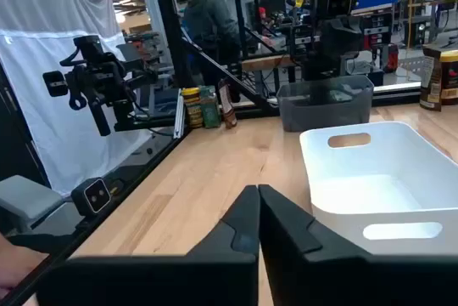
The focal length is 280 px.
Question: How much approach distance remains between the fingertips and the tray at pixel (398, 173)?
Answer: Around 25.3 centimeters

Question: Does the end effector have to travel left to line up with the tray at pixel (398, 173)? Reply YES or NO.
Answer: NO

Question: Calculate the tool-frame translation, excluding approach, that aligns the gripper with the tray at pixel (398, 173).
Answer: Right: 23.0 centimeters; down: 10.9 centimeters

